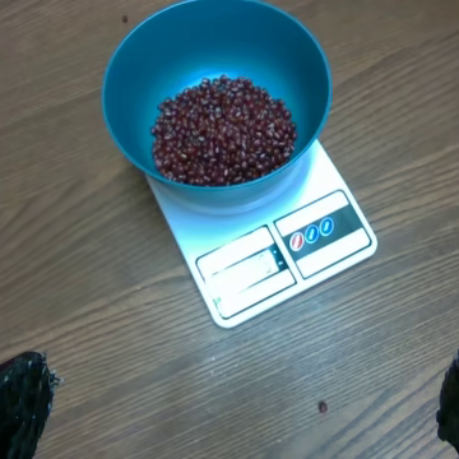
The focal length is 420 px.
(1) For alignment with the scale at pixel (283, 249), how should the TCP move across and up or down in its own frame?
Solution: Shift 26 millimeters right and 95 millimeters down.
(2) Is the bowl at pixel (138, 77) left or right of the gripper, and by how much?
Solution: For the bowl at pixel (138, 77): 94 millimeters left.
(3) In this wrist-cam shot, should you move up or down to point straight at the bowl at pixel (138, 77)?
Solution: The answer is up.
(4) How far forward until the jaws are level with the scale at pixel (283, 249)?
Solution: Close to 235 millimeters.
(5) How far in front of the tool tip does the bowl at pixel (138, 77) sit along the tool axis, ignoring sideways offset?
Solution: 288 millimeters from the fingertips.
